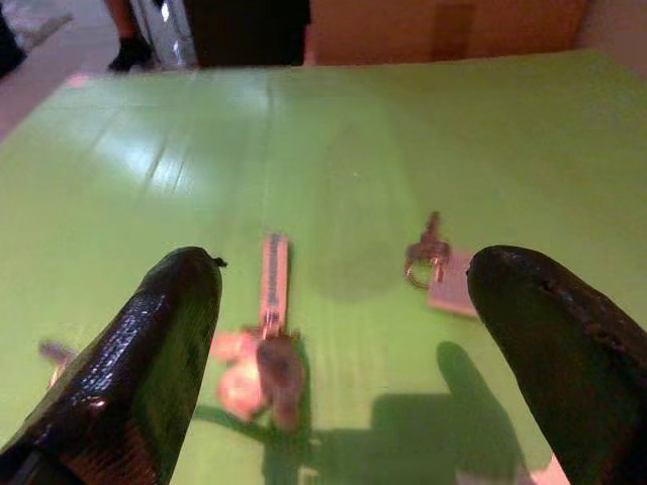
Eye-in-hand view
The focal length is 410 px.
<question>The keys located at (266, 353) nearer to the lens than the small tag located at (440, 274)? (yes/no)</question>
<answer>yes</answer>
<question>Depth-wise, the spot at (560, 288) or the spot at (14, 270): which comes first?</question>
<answer>The spot at (560, 288), I think.</answer>
<question>Depth check: which is nearer the camera, the spot at (381, 454) or the spot at (25, 358)?</question>
<answer>The spot at (381, 454) is nearer.</answer>
<question>Find the depth of the spot at (266, 468). [millimetres]</question>
<answer>170 mm from the camera.</answer>
<question>What's the range from the camera to the spot at (439, 47) in millimetres?</question>
<answer>It's 494 mm away.</answer>
<question>Distance of the spot at (476, 177) from the lens in millimetres?</question>
<answer>It's 314 mm away.</answer>
<question>What distance separates the keys located at (266, 353) from the small tag located at (440, 274) in millimetres?</question>
<answer>Close to 114 mm.</answer>
